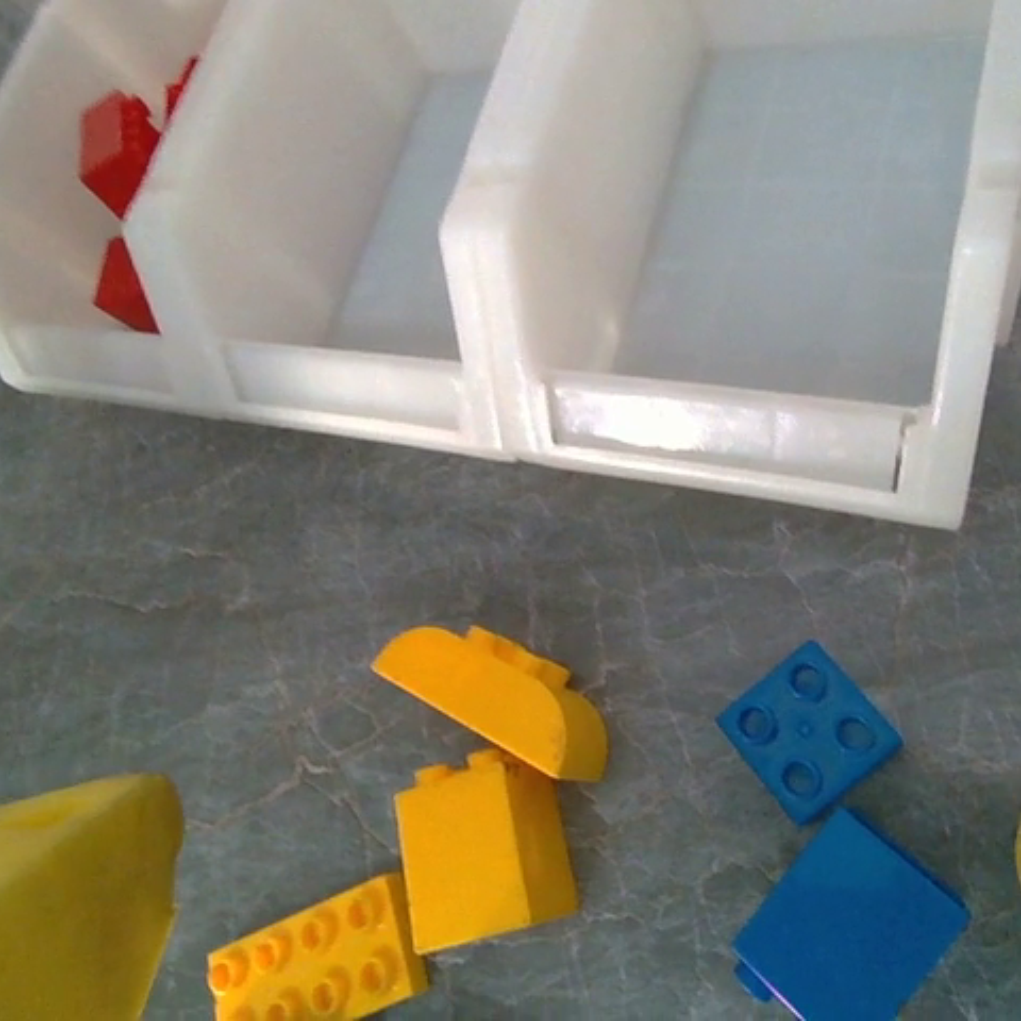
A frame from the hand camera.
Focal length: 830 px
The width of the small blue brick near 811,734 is 3 centimeters.
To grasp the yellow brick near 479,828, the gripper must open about 4 centimeters.
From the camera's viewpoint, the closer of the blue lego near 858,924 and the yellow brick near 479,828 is the blue lego.
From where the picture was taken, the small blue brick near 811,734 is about 19 centimeters away.
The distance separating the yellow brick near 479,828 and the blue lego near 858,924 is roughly 9 centimeters.
